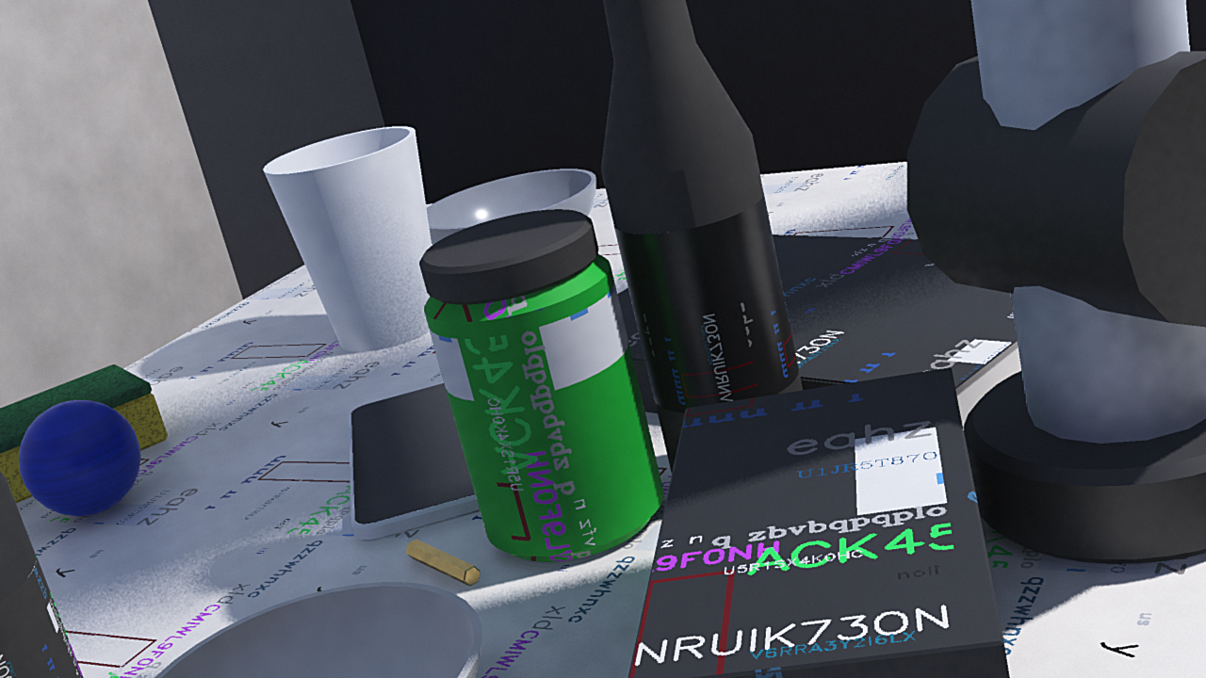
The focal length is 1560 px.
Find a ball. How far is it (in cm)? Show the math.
Pixel: (79, 458)
Edge pixels: (19, 458), (140, 458)
Apparent size = 140 − 19 = 121 px
Actual size ≈ 5.6 cm
Depth = focal length × actual size ÷ apparent size = 1560 × 5.6 ÷ 121 = 72.2 cm
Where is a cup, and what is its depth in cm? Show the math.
Pixel: (360, 232)
Edge pixels: (302, 257), (428, 226)
Apparent size = √((428 − 302)² + (257 − 226)²) = 130 px
Actual size ≈ 7.5 cm
Depth = focal length × actual size ÷ apparent size = 1560 × 7.5 ÷ 130 = 90.0 cm
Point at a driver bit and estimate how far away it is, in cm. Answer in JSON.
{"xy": [443, 562], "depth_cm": 61.6}
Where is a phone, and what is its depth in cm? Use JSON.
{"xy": [406, 465], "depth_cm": 71.5}
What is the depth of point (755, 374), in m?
0.605
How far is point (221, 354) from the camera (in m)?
0.980
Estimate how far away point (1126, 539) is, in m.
0.507
